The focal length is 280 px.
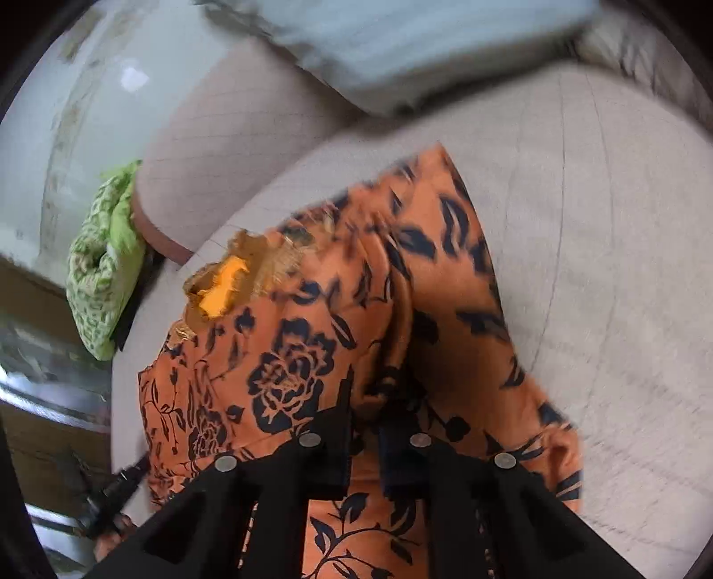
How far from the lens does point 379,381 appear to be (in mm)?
114

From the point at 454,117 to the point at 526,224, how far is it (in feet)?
0.46

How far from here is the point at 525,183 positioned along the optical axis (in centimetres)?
13.8

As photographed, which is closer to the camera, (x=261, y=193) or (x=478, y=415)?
(x=478, y=415)

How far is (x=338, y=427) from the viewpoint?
0.09 meters

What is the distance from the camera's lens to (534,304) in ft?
0.38

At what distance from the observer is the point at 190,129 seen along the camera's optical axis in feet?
0.92

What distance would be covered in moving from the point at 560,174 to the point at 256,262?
0.23 metres

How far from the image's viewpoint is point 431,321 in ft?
0.40

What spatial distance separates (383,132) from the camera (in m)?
0.24

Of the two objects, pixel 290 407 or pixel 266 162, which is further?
pixel 266 162

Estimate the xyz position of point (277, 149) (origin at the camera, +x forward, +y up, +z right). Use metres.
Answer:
(0.315, 0.218, -0.110)

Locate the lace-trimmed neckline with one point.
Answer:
(232, 276)

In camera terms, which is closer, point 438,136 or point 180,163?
point 438,136

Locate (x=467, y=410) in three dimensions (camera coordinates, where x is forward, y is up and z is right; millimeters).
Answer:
(104, -42, 45)

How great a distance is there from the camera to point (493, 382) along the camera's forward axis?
4.00 inches

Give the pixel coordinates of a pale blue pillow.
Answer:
(401,40)

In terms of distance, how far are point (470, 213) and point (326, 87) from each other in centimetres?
27.1

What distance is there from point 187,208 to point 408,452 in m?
0.47
